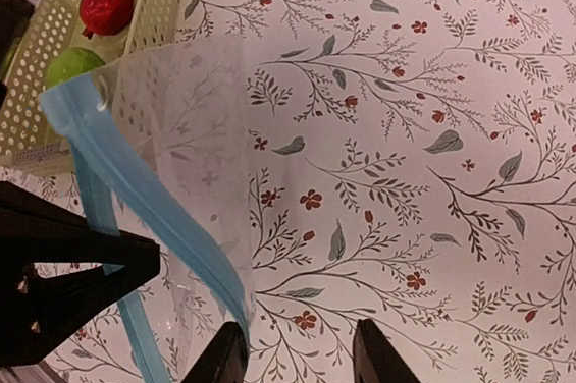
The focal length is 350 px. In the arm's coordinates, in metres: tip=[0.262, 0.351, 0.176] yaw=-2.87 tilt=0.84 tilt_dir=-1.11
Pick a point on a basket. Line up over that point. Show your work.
Basket: at (11, 139)
Spot straight below the gripper: (344, 305)
Error right in the picture ≈ -0.365 m
Error up in the picture ≈ 0.160 m
Picture right, in the arm's axes = (cos(yaw), sin(yaw)) = (cos(-2.87), sin(-2.87)) = (-0.963, -0.268)
Picture up, in the arm's axes = (-sin(yaw), cos(yaw)) = (0.268, -0.963)
Move = error right · picture right + error up · picture up = -0.365 · (-0.963, -0.268) + 0.160 · (0.268, -0.963) = (0.394, -0.056) m
Goal = tip + move = (0.262, 0.351) + (0.394, -0.056) = (0.656, 0.295) m
Distance to move = √(0.394² + (-0.056)²) = 0.398 m
Lined up already (within 0.02 m)? 0.398 ≥ 0.02, so no
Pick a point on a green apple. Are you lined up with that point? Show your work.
Green apple: at (74, 61)
Spot straight below the gripper: (344, 305)
Error right in the picture ≈ -0.252 m
Error up in the picture ≈ 0.226 m
Picture right, in the arm's axes = (cos(yaw), sin(yaw)) = (cos(-2.87), sin(-2.87)) = (-0.963, -0.268)
Picture up, in the arm's axes = (-sin(yaw), cos(yaw)) = (0.268, -0.963)
Move = error right · picture right + error up · picture up = -0.252 · (-0.963, -0.268) + 0.226 · (0.268, -0.963) = (0.303, -0.150) m
Goal = tip + move = (0.262, 0.351) + (0.303, -0.150) = (0.565, 0.201) m
Distance to move = √(0.303² + (-0.150)²) = 0.338 m
Lined up (within 0.02 m)? 0.338 ≥ 0.02, so no
